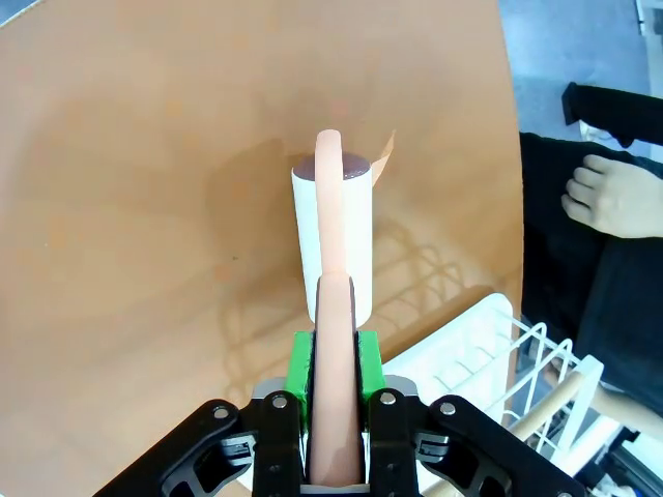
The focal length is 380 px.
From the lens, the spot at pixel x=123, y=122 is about 16.9 cm away.
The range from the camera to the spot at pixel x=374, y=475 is 7.6 cm.
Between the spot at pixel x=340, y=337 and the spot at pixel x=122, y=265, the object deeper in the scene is the spot at pixel x=122, y=265.
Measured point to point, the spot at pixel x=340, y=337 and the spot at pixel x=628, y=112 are 176.8 cm apart.
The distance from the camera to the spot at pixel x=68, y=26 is 13.4 cm.
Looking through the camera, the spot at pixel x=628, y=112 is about 117.0 cm away.
